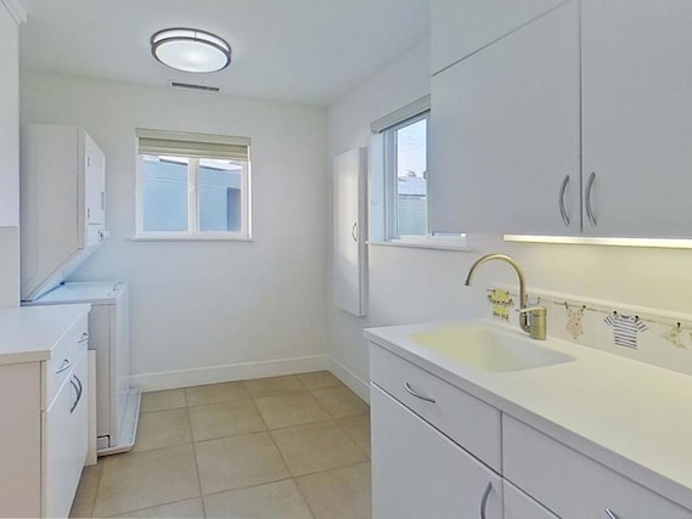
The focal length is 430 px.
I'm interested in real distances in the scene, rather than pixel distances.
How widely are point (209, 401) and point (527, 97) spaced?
116 inches

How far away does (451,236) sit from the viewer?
7.83ft

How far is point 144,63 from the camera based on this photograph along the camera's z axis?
2.84 metres

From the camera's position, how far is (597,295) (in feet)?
4.67

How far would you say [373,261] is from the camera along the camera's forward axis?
302 cm

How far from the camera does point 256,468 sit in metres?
2.32

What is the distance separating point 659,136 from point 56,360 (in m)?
2.01

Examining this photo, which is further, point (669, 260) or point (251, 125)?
point (251, 125)

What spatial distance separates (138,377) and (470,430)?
120 inches

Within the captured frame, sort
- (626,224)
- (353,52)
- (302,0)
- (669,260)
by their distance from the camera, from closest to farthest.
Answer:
1. (626,224)
2. (669,260)
3. (302,0)
4. (353,52)

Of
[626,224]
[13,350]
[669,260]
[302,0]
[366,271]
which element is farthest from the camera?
[366,271]

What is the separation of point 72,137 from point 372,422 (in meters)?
2.20

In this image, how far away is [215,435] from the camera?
2692mm

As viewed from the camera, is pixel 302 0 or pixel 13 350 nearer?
pixel 13 350

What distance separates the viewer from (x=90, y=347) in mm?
2395

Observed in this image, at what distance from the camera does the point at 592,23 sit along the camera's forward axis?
43.2 inches

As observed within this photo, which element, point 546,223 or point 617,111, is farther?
point 546,223

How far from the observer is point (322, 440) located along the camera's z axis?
2.64 metres

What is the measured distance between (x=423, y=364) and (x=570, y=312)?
0.60m

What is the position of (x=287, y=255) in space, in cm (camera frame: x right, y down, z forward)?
(-52, -3, 380)

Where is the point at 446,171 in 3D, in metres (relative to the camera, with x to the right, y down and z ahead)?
(0.39, -0.34, 1.66)

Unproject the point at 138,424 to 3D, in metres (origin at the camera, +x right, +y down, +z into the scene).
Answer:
(-1.38, 1.10, 2.80)

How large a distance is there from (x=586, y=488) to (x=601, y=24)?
42.2 inches
